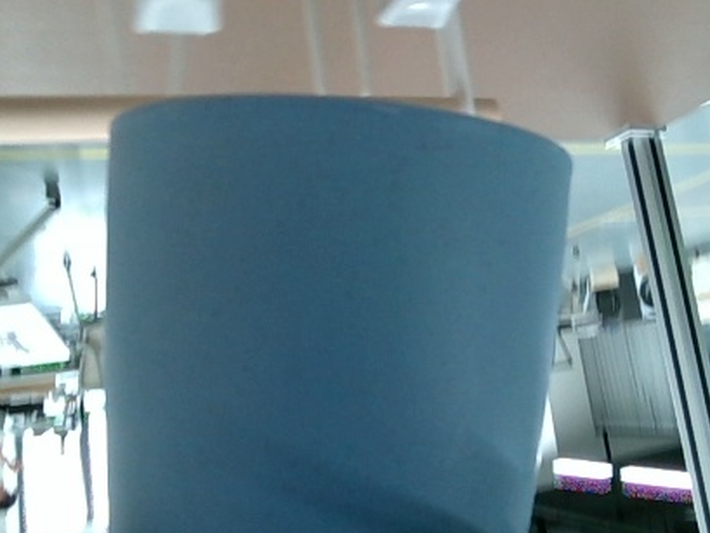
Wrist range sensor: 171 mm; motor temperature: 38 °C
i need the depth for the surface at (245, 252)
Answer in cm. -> 8.6 cm
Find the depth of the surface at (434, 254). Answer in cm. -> 8.8 cm
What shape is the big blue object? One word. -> Cylindrical
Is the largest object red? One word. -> No
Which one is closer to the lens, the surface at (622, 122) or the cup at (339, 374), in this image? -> The cup at (339, 374)
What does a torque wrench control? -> How tightly a fastener is turned
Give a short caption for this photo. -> Large blue object in a workspace
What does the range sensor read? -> 171 mm
